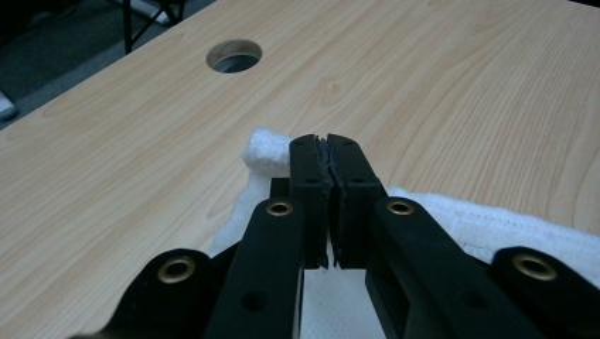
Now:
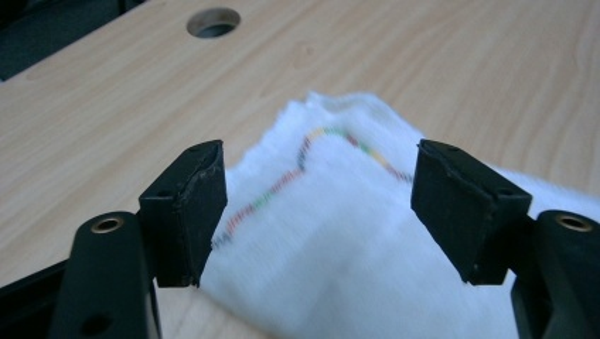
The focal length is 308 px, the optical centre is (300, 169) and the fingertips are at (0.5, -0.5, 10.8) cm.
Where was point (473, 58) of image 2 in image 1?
[506, 96]
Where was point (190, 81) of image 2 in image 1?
[213, 120]
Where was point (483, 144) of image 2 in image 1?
[527, 194]
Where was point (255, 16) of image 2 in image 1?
[277, 49]
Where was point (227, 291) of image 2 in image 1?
out of view
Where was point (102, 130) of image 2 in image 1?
[123, 174]
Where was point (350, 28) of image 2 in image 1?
[376, 63]
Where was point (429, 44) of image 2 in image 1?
[459, 80]
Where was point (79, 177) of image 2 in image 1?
[100, 227]
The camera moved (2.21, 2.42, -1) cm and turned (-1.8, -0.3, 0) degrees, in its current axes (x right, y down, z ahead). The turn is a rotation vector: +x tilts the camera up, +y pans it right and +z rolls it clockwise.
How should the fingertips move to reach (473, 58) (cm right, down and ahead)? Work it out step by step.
In image 1: (506, 96)
Lens distortion: small
With the camera's turn undone = (506, 96) rotated by (1.8, 0.3, 0) degrees = (510, 85)
Disparity in x = 510 - 473 = 37 px
Pixels from centre = 510 - 300 = 210 px
Depth = (focal length × move right - pixels from centre × move ahead) / disparity = (308 × 2.21 - 210 × (-1)) / 37 = (680.68 - (-210)) / 37 = 890.68 / 37 = 24.1 cm
Right of the camera ≈ 13.7 cm
Down from the camera ≈ -8.8 cm
Offset = (right, down, depth) - fingertips = (13.7, -8.8, 24.1) - (0.5, -0.5, 10.8) = (13.2, -8.3, 13.3) cm
Is that point where the fingertips would close? no
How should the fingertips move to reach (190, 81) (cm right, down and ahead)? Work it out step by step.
In image 1: (213, 120)
Lens distortion: small
With the camera's turn undone = (213, 120) rotated by (1.8, 0.3, 0) degrees = (214, 110)
Disparity in y = 110 - 81 = 29 px
Pixels from centre = 110 - 169 = -59 px
Depth = (focal length × move down - pixels from centre × move ahead) / disparity = (308 × 2.42 - (-59) × (-1)) / 29 = (745.36 - 59) / 29 = 686.36 / 29 = 23.7 cm
Right of the camera = (x - centre x) × depth / focal length = (190 - 300) × 23.7 / 308 = -8.5 cm
Down from the camera = (y - centre y) × depth / focal length = (81 - 169) × 23.7 / 308 = -6.8 cm
Offset = (right, down, depth) - fingertips = (-8.5, -6.8, 23.7) - (0.5, -0.5, 10.8) = (-9.0, -6.3, 12.9) cm
Is that point where the fingertips would close? no
